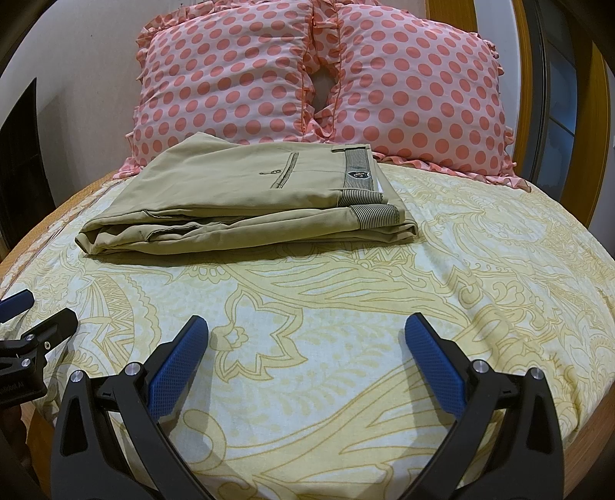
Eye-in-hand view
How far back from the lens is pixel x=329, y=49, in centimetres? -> 38.0
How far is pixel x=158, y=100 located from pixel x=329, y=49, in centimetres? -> 39.5
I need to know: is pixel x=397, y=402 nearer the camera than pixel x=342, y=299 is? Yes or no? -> Yes
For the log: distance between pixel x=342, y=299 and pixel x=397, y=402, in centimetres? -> 6.6
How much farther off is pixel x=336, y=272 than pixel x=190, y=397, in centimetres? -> 6.8
